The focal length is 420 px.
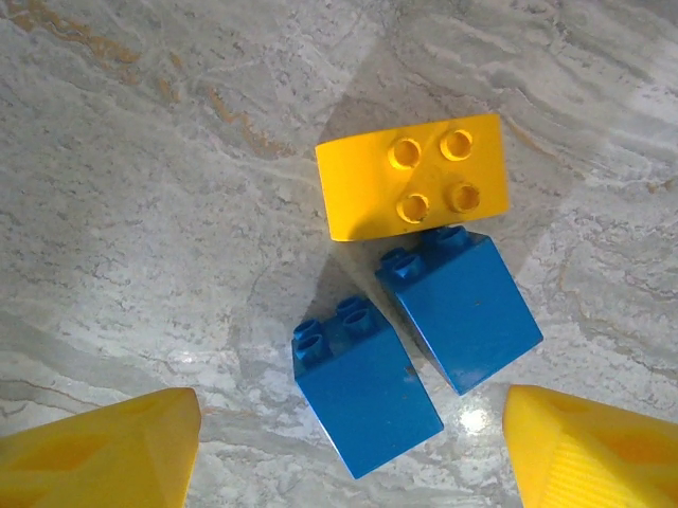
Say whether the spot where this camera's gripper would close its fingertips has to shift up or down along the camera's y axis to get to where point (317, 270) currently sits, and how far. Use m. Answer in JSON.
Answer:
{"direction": "up", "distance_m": 0.030}

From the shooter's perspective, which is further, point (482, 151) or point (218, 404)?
point (218, 404)

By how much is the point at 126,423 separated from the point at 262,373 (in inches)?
2.97

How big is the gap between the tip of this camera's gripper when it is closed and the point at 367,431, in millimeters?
33

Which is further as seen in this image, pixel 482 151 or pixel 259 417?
pixel 259 417

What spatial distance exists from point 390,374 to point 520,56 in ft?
0.38

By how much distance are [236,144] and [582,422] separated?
0.386 feet

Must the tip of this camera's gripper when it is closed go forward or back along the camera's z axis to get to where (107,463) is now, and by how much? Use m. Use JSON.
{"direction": "back", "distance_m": 0.032}

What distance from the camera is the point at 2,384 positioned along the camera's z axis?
0.13 m

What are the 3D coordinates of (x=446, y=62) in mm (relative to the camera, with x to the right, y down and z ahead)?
(35, -65, 140)

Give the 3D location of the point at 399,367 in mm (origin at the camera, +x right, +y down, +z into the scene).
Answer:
(16, 33, 119)

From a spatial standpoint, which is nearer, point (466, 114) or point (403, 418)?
point (403, 418)

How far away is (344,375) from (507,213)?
0.09 meters

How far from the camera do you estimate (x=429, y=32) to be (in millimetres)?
138

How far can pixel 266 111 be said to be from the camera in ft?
0.44

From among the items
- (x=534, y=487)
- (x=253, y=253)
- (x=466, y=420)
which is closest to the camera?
(x=534, y=487)

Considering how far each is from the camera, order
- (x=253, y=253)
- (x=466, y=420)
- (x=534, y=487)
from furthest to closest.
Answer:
(x=466, y=420) → (x=253, y=253) → (x=534, y=487)

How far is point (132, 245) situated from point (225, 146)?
4.4cm

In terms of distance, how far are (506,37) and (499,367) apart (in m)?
0.11

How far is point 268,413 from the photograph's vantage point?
0.489ft

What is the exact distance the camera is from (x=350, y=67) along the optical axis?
136mm

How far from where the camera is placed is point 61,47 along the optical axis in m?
0.12

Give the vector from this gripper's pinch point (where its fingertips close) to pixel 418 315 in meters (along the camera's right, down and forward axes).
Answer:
(0.020, -0.017, 0.027)

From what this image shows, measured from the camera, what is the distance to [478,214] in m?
0.13

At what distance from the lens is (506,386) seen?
0.16m

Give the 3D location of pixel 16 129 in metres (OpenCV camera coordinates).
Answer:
(-0.099, -0.038, 0.124)

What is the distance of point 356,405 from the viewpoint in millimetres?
119
